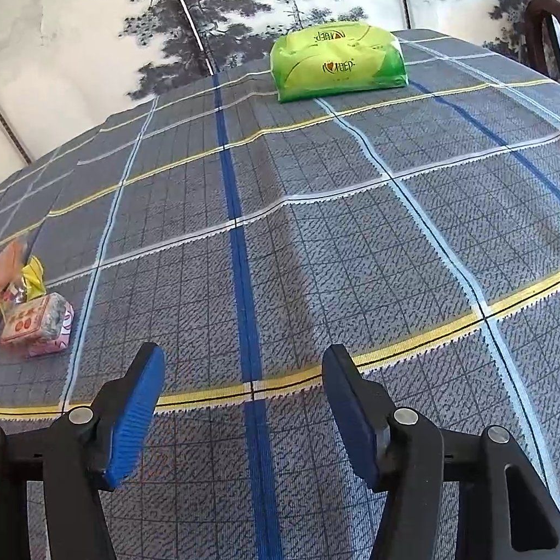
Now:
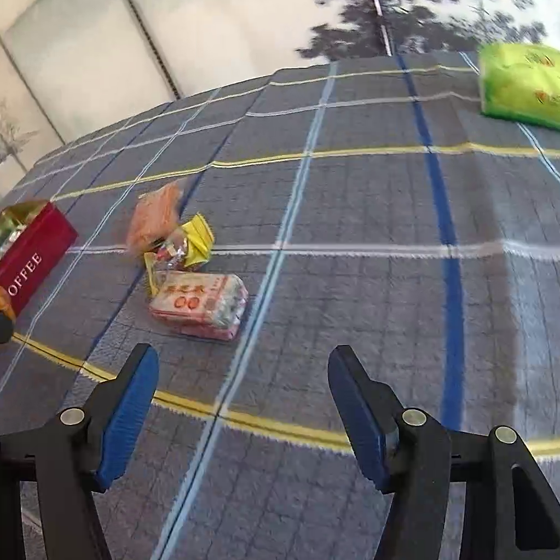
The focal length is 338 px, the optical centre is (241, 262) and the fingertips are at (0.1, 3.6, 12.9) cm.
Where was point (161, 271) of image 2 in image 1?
[11, 311]
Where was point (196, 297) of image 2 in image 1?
[29, 318]
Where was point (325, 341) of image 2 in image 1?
[134, 327]
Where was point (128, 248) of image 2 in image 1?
out of view
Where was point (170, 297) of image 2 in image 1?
[12, 325]
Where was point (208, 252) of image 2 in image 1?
[43, 285]
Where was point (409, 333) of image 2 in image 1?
[201, 299]
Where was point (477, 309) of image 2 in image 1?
[262, 261]
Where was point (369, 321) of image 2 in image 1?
[167, 300]
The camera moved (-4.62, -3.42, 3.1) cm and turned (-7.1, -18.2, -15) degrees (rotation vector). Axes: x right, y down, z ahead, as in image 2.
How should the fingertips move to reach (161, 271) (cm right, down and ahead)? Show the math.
Same point in image 1: (11, 311)
Lens distortion: large, but it mostly cancels out here
Corrected for the turn = (11, 311) rotated by (7.1, 18.2, 15) degrees = (144, 225)
Parallax in y = 225 - 271 = -46 px
Pixels from centre = 225 - 262 = -37 px
Depth = (focal length * move down - pixels from centre * move ahead) / parallax = (338 * (-3.42) - (-37) * 3.1) / (-46) = (-1155.96 - (-114.7)) / (-46) = -1041.26 / (-46) = 22.6 cm
Right of the camera = (x - centre x) * depth / focal length = (161 - 241) * 22.6 / 338 = -5.3 cm
Down from the camera = (y - centre y) * depth / focal length = (271 - 262) * 22.6 / 338 = 0.6 cm
From the fingertips = (right, down, depth) - fingertips = (-5.3, 0.6, 22.6) - (0.1, 3.6, 12.9) = (-5.4, -3.0, 9.7) cm
Would the fingertips close on that exact spot? no
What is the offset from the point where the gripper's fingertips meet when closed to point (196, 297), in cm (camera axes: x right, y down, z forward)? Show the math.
Same point in image 1: (29, 318)
Lens distortion: large, but it mostly cancels out here
Corrected for the turn = (29, 318) rotated by (7.1, 18.2, 15) degrees = (156, 235)
Parallax in y = 235 - 297 = -62 px
Pixels from centre = 235 - 262 = -27 px
Depth = (focal length * move down - pixels from centre * move ahead) / parallax = (338 * (-3.42) - (-27) * 3.1) / (-62) = (-1155.96 - (-83.7)) / (-62) = -1072.26 / (-62) = 17.3 cm
Right of the camera = (x - centre x) * depth / focal length = (196 - 241) * 17.3 / 338 = -2.3 cm
Down from the camera = (y - centre y) * depth / focal length = (297 - 262) * 17.3 / 338 = 1.8 cm
From the fingertips = (right, down, depth) - fingertips = (-2.3, 1.8, 17.3) - (0.1, 3.6, 12.9) = (-2.4, -1.8, 4.4) cm
Would the fingertips close on that exact spot? no
